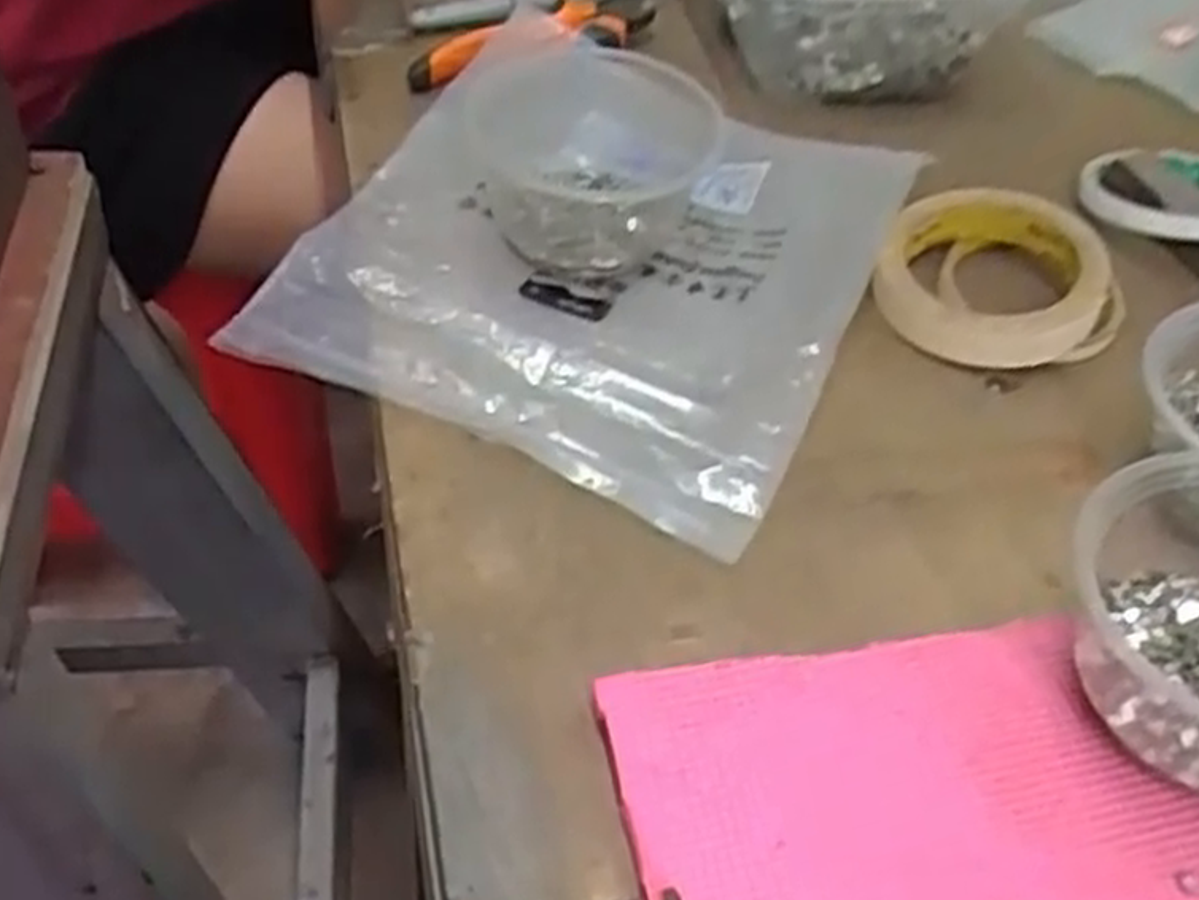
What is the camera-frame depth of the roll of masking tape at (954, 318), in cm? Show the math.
Edges: (872, 279), (1114, 279)
Real size parallel to the image plane ≈ 11.0 cm
Size in the image = 1114 - 872 = 242 px
Focal length ≈ 1250 px
Depth = focal length × real size / size in the image = 1250 × 11.0 / 242 = 56.8 cm
